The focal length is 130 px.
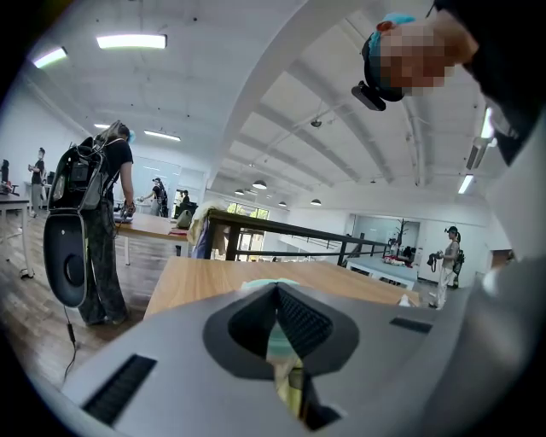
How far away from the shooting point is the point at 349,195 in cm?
519.8

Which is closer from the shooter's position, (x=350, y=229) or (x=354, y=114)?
(x=354, y=114)

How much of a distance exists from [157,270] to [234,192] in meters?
4.976

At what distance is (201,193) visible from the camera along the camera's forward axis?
454.6 centimetres

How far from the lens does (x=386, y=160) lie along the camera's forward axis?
297.7 cm

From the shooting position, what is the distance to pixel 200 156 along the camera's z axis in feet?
12.899

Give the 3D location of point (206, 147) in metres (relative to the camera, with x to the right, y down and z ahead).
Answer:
(-2.282, -2.507, 3.854)

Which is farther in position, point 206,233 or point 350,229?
point 350,229

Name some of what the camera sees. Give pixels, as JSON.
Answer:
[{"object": "cup", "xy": [278, 345]}]

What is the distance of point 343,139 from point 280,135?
181.7 cm

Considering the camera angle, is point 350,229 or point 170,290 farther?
point 350,229

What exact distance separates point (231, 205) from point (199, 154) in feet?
8.782

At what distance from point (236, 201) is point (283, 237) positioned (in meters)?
2.844

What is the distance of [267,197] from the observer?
6351mm

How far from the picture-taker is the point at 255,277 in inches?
21.39

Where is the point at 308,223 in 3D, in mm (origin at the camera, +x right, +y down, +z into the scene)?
(1767, 202, 6194)

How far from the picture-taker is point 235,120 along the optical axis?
131.2cm

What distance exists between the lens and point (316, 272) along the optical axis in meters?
0.755
